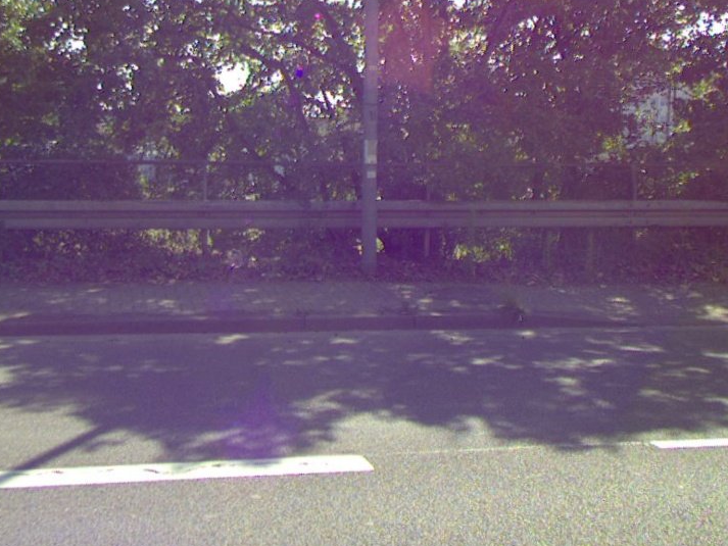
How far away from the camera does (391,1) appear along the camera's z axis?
13.6 m

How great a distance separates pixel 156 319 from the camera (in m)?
8.73

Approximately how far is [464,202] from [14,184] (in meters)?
5.19

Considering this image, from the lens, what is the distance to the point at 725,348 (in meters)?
8.66

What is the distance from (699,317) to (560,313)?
4.67 ft

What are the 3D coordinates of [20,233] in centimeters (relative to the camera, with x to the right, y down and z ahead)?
(-381, -41, 1093)

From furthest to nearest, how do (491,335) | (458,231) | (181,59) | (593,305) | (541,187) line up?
(541,187)
(181,59)
(458,231)
(593,305)
(491,335)

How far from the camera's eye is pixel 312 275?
11.0 metres

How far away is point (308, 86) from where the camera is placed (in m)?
14.6

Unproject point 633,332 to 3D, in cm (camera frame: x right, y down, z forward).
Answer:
(233, 48, 927)

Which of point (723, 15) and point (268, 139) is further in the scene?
point (723, 15)

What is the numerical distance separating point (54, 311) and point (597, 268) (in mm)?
6177

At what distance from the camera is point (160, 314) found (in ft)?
29.1

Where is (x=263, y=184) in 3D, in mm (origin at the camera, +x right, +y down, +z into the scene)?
(-1349, -1146, 13476)

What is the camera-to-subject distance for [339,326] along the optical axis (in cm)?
911

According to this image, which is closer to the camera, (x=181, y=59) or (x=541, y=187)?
(x=181, y=59)

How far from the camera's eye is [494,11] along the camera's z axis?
46.4 feet

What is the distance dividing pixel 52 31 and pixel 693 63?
950 cm

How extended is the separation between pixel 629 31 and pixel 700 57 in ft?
6.50

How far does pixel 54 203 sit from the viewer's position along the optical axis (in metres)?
10.9

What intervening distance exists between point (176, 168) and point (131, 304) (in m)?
5.04

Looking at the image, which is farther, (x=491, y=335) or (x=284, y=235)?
(x=284, y=235)

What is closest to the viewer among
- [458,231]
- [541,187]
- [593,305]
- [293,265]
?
[593,305]
